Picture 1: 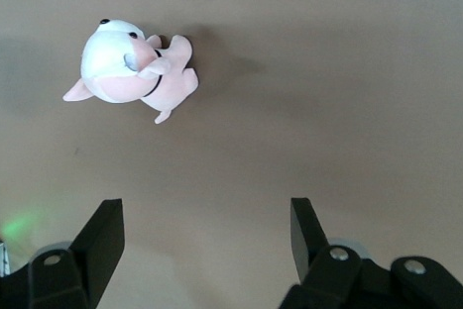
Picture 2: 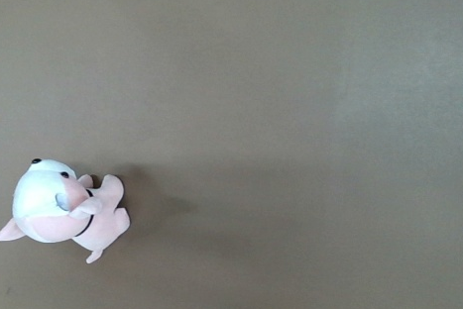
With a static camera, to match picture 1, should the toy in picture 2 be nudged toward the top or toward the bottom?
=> Toward the top.
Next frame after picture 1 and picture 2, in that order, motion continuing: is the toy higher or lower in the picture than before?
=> Lower.
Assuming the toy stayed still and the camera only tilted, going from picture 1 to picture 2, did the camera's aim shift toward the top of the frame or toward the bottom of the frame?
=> Toward the top of the frame.
